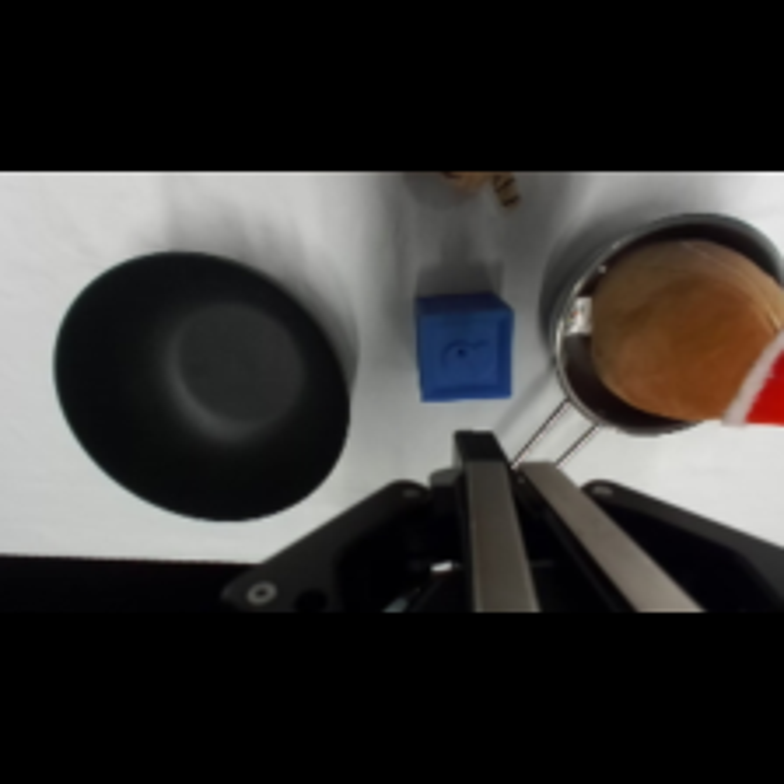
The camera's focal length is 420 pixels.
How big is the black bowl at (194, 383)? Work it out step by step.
Actual span ≈ 17.4 cm
Opposite edges: (96, 281), (306, 492)
Apparent span = √((306 - 96)² + (492 - 281)²) = 298 px
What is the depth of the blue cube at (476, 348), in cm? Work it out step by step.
Actual span ≈ 5.5 cm
Opposite edges: (418, 348), (509, 348)
Apparent span = 509 - 418 = 91 px
Depth = focal length · actual span / apparent span = 420 · 5.5 / 91 = 25.4 cm
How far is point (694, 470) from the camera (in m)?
0.345
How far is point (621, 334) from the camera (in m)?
0.246
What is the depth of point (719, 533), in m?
0.091
